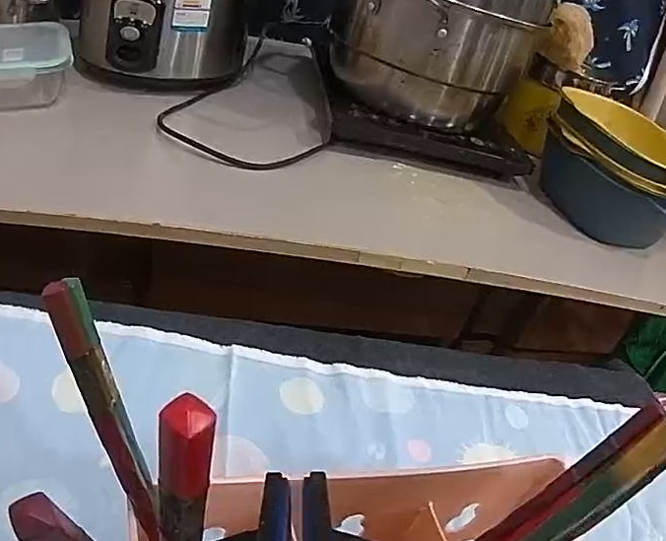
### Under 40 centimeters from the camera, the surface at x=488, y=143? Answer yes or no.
No

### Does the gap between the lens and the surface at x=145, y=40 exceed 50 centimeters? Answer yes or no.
Yes

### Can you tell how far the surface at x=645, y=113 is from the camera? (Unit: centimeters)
101.9 centimeters

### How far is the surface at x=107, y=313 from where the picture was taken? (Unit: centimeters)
45.2 centimeters

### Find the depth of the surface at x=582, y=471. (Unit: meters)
0.193 meters

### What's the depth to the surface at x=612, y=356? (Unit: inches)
35.2 inches

